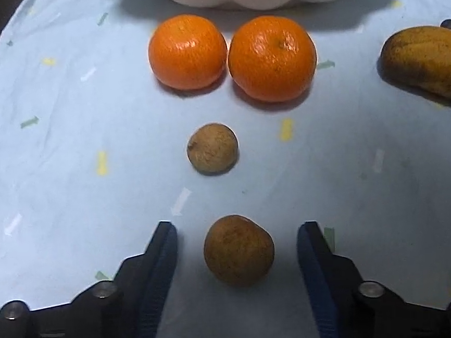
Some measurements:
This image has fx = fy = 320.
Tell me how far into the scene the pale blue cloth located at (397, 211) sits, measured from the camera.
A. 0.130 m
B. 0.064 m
A.
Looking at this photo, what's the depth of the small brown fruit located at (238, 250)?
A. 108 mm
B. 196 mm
A.
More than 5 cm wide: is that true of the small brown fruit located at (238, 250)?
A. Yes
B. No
B.
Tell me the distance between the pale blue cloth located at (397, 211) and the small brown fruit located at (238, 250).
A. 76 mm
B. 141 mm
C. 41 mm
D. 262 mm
A.
